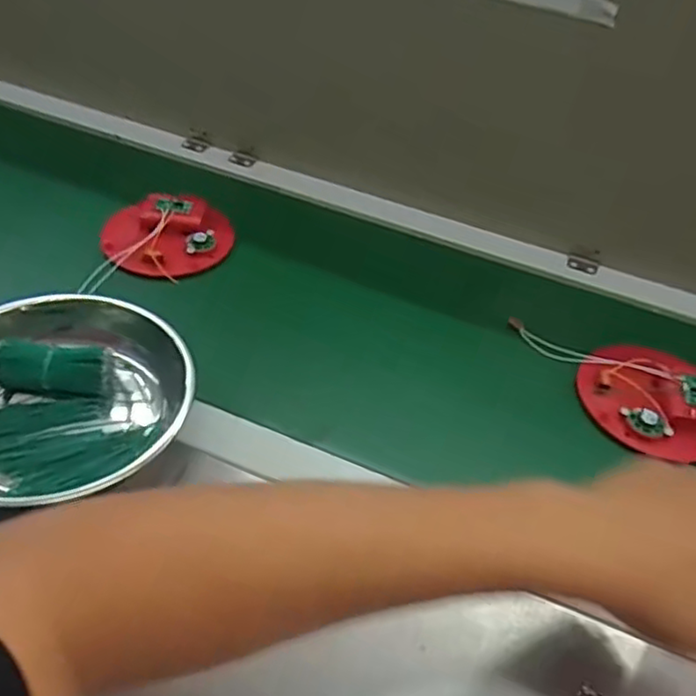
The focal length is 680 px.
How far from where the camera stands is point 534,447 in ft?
1.939

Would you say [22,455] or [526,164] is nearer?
[22,455]

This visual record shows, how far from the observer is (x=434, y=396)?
623mm

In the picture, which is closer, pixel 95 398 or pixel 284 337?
pixel 95 398

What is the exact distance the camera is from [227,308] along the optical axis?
2.006ft

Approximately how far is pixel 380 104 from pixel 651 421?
0.384 m

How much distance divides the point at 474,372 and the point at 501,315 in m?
0.058

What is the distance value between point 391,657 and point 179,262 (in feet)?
1.235

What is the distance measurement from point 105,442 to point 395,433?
261 mm

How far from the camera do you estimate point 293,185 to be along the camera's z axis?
75.1cm

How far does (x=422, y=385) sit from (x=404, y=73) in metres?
0.294

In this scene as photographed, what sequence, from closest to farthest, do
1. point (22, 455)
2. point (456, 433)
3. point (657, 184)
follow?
point (22, 455)
point (456, 433)
point (657, 184)

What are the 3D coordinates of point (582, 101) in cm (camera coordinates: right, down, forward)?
(20.8, -21.9, 60.5)

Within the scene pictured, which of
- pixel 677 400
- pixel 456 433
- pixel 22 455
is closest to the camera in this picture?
pixel 22 455

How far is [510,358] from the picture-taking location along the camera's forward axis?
24.19 inches

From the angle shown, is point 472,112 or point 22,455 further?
point 472,112

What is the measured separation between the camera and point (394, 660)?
0.488 meters

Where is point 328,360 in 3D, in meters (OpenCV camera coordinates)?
(-0.018, 0.012, 0.627)

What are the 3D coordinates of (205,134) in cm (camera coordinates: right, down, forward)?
(-16.6, -24.9, 78.3)

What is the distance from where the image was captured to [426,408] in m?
0.622

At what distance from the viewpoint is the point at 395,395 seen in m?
0.626

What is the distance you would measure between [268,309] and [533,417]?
257 millimetres

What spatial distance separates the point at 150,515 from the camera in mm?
277
